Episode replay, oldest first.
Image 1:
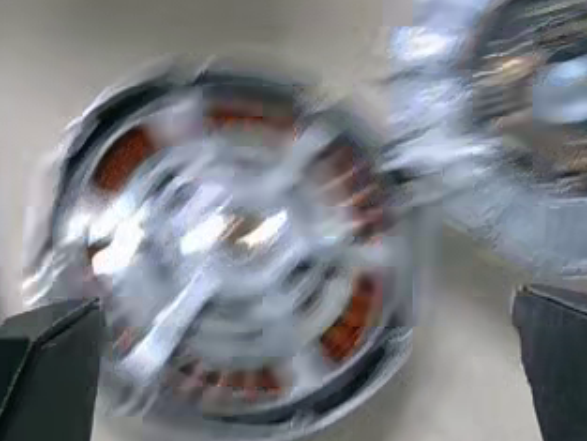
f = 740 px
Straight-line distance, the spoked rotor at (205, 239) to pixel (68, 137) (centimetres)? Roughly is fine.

The segment joining the spoked rotor at (205, 239) and pixel (68, 137) has a length of 4 cm.

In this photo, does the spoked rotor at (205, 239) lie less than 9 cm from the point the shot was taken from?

No.

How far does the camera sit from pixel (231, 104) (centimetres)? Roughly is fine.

From where the picture was taken, pixel (231, 104) is about 19 cm away.

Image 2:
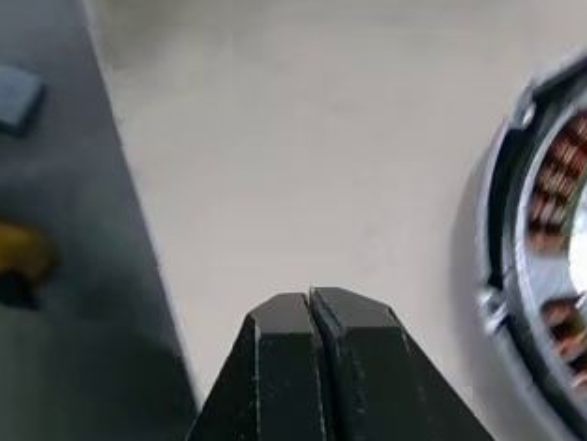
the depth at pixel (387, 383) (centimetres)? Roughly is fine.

The camera is separated from pixel (387, 383) by 7 cm.

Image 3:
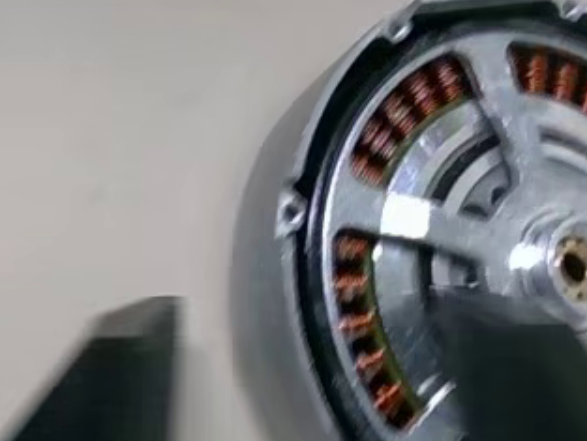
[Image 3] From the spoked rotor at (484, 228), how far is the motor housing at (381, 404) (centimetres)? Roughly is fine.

A string stretched from the spoked rotor at (484, 228) to the motor housing at (381, 404) would measure 3 cm.

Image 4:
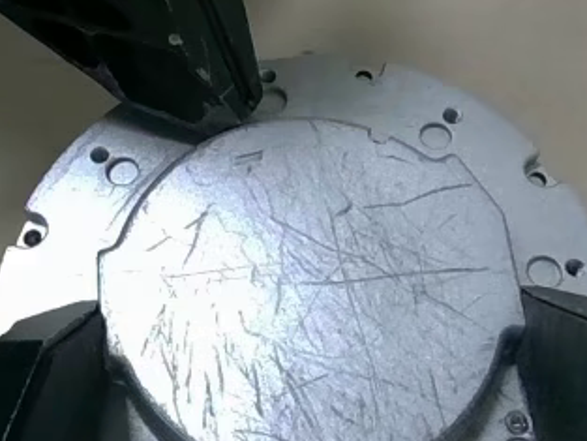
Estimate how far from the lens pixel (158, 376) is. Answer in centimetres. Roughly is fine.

The estimated depth of pixel (158, 376) from the camera is 9 cm.

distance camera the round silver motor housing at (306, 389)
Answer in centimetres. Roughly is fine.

The distance from the camera to the round silver motor housing at (306, 389) comes out to 9 cm.

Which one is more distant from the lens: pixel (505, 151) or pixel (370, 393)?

Of the two, pixel (505, 151) and pixel (370, 393), the farther is pixel (505, 151).

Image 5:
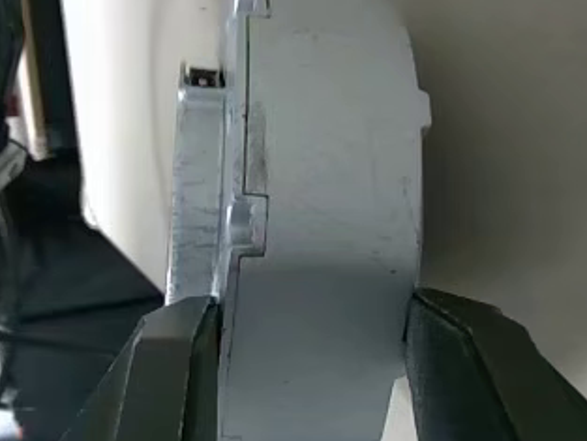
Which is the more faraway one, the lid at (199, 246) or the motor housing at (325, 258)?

Of the two, the lid at (199, 246) and the motor housing at (325, 258), the farther is the lid.

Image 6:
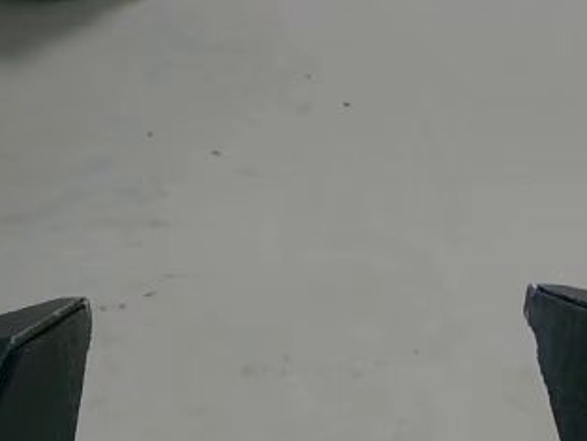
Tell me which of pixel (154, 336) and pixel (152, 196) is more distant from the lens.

Seen from the camera, of pixel (154, 336) and pixel (152, 196) the further one is pixel (152, 196).

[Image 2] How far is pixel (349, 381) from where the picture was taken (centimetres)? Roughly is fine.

Seen from the camera, pixel (349, 381) lies at a depth of 7 cm.

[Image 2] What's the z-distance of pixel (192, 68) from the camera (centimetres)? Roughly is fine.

By my estimate, pixel (192, 68) is 16 cm from the camera.

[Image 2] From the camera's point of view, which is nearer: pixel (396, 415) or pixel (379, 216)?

Between pixel (396, 415) and pixel (379, 216), the one closer to the camera is pixel (396, 415).

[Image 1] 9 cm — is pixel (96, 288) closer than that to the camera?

No.

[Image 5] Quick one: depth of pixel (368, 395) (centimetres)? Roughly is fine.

In camera coordinates, pixel (368, 395) has a depth of 10 cm.

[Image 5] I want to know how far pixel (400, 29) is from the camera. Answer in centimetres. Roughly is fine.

Pixel (400, 29) lies at roughly 11 cm from the camera.

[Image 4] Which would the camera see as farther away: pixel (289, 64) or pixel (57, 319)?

Of pixel (289, 64) and pixel (57, 319), the one farther from the camera is pixel (289, 64).

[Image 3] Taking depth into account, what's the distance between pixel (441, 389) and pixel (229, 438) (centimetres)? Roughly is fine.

Measured point to point, pixel (441, 389) and pixel (229, 438) are 3 cm apart.

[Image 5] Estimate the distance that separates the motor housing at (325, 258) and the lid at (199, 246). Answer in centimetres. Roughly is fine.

Between the motor housing at (325, 258) and the lid at (199, 246), the distance is 3 cm.

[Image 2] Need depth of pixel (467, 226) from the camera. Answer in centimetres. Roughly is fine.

The estimated depth of pixel (467, 226) from the camera is 15 cm.

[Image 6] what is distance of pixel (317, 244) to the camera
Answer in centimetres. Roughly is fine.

The depth of pixel (317, 244) is 22 cm.

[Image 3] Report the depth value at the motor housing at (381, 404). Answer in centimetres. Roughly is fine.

Seen from the camera, the motor housing at (381, 404) lies at a depth of 11 cm.

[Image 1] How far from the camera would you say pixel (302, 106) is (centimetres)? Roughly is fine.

The estimated depth of pixel (302, 106) from the camera is 19 cm.

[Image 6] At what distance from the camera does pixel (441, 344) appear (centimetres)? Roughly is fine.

The camera is separated from pixel (441, 344) by 20 cm.

